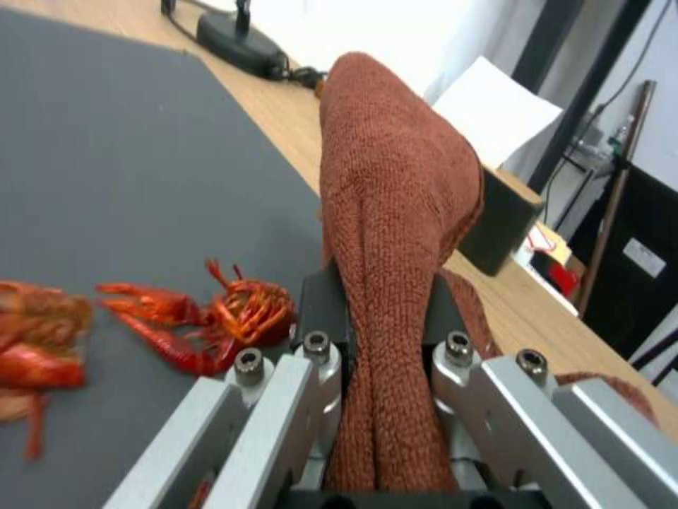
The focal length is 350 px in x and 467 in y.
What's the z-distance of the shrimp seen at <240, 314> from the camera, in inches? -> It's roughly 7.2 in from the lens.
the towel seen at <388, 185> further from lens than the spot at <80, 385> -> No.
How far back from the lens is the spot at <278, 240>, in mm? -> Estimated at 289 mm.
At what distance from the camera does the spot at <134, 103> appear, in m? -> Approximately 0.339 m.
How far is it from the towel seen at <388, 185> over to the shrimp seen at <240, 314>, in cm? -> approx 10.4 cm
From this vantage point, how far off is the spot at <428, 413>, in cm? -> Depth: 8.5 cm.
